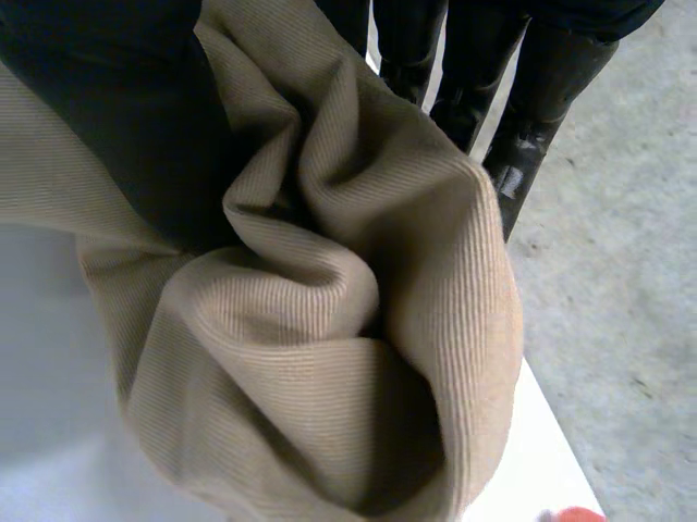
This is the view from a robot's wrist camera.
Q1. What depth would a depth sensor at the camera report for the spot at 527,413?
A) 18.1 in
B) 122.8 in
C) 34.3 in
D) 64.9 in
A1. A

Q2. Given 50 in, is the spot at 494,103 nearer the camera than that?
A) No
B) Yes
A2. B

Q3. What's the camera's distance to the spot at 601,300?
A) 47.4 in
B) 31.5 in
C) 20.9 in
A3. C

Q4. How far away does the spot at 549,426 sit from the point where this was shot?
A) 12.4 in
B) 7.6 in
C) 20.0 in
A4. C

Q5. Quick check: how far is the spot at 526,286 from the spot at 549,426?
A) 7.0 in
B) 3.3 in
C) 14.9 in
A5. A

